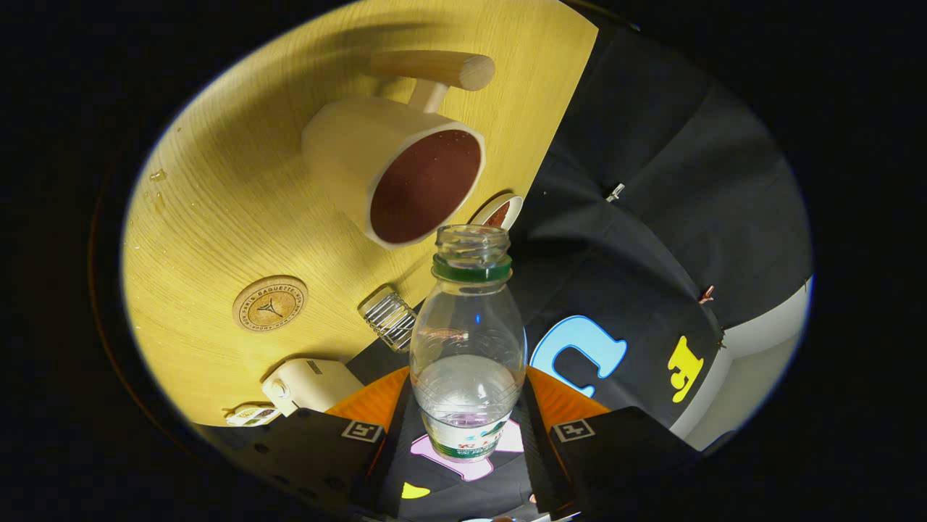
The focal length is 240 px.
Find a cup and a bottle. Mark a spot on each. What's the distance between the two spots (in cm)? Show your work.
Cup: pixel (394, 158), depth: about 7.8 cm
Bottle: pixel (468, 354), depth: about 9.2 cm
Offset in the image plane: about 9.3 cm
Depth offset = 9.2 - 7.8 = 1.4 cm
Straight-line distance = sqrt(offset in the image plane^2 + depth offset^2) = sqrt(9.3^2 + 1.4^2) = 9.4 cm
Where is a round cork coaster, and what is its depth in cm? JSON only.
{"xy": [271, 298], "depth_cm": 18.3}
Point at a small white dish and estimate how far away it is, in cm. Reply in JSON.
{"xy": [507, 198], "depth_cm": 47.9}
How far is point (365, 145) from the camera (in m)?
0.081
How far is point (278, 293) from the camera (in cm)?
18.9
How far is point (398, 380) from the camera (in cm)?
11.5
